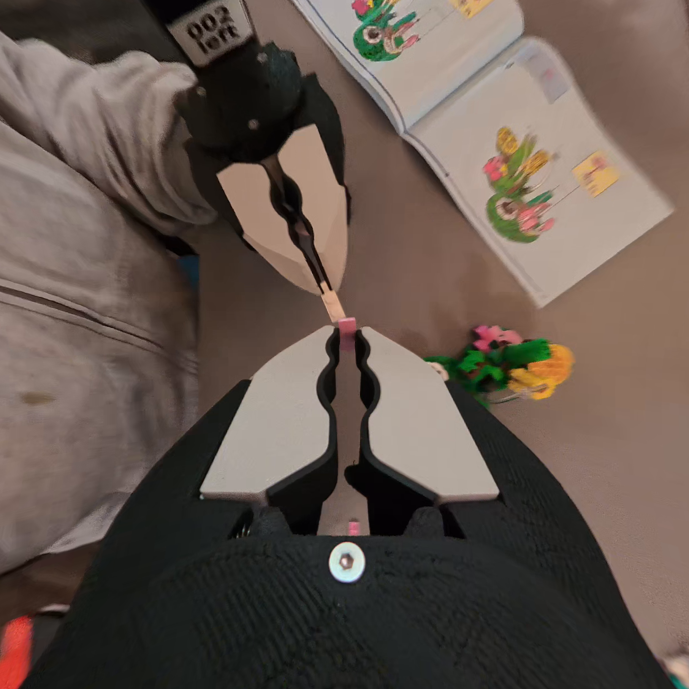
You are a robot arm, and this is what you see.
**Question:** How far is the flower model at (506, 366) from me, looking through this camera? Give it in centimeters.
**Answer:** 24.0 cm

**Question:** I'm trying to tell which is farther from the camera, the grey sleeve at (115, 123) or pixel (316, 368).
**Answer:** the grey sleeve at (115, 123)

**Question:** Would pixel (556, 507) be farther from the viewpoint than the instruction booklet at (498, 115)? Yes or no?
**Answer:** no

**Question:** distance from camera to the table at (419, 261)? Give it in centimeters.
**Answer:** 27.2 cm

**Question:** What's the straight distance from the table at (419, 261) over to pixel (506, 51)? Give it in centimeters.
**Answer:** 18.7 cm

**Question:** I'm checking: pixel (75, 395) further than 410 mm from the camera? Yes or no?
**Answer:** no

